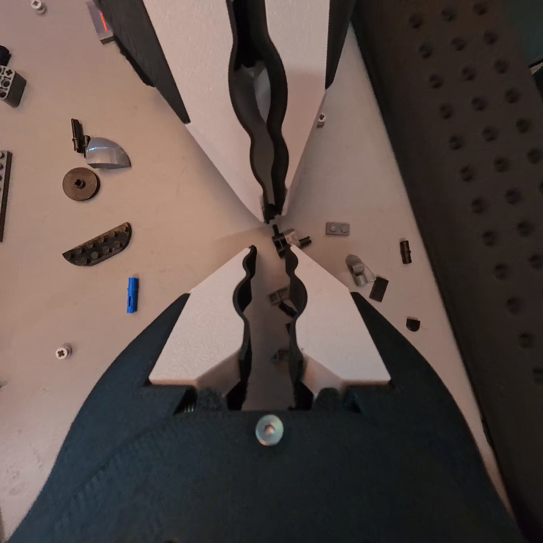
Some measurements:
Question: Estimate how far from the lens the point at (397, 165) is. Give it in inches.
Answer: ~6.6 in

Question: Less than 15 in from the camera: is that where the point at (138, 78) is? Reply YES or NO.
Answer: YES

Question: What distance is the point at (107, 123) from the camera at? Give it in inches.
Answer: ~6.5 in

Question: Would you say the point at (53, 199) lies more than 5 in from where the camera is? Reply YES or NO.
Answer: YES

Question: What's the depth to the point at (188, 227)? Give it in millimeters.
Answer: ~161 mm

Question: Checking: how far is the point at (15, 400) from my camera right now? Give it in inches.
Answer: ~5.9 in

